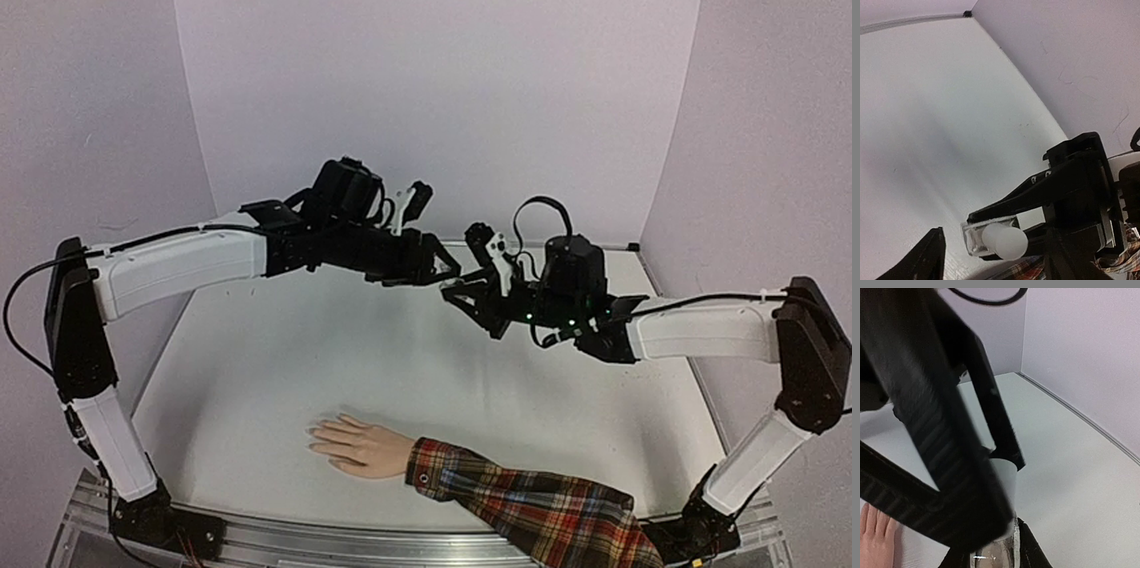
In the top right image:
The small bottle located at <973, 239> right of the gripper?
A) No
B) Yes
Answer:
A)
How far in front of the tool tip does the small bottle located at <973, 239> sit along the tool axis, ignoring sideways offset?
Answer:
0.8 centimeters
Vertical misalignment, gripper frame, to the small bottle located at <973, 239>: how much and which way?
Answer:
Down by 1.5 centimeters
